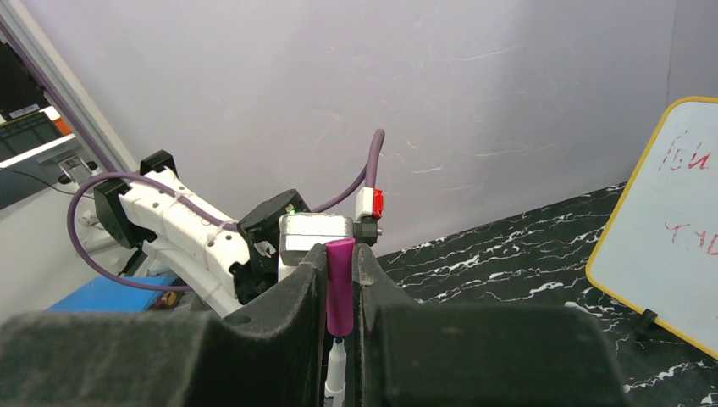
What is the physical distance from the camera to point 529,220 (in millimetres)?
730

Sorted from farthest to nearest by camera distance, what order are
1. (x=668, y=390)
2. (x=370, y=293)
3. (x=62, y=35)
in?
(x=62, y=35)
(x=668, y=390)
(x=370, y=293)

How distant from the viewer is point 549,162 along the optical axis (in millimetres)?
748

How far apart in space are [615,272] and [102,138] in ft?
2.864

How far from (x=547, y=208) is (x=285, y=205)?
2.073 feet

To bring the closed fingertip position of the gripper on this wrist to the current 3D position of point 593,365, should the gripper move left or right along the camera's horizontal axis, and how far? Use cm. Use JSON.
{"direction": "right", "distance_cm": 2.8}

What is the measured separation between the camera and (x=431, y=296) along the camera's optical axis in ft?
2.138

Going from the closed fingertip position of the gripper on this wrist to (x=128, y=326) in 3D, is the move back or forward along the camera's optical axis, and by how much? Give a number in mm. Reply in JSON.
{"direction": "back", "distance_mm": 116}

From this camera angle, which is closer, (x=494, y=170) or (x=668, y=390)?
(x=668, y=390)

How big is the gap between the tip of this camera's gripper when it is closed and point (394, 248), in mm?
675

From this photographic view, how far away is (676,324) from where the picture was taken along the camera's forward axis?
44.0 centimetres

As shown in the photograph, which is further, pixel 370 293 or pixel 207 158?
pixel 207 158

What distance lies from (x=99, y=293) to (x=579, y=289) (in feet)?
3.298

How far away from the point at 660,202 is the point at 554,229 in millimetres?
221

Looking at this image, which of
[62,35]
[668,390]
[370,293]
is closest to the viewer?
[370,293]

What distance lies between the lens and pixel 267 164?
0.723 metres

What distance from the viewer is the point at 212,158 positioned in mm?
711

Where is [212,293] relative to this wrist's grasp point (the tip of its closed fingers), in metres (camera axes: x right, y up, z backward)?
(-0.186, -0.096, -0.332)

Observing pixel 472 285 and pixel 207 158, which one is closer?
pixel 472 285

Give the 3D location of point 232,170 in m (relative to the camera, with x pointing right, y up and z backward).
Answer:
(-0.251, 0.074, -0.725)

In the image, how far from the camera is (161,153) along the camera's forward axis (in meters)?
0.449

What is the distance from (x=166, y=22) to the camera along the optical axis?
59.6 centimetres

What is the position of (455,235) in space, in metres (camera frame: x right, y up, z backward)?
(0.201, -0.058, -0.768)

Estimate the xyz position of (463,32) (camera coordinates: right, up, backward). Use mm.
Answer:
(177, 297, -621)

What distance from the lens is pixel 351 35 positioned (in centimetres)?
61.6

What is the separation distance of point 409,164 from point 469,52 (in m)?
0.227

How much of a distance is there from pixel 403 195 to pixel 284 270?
0.553 m
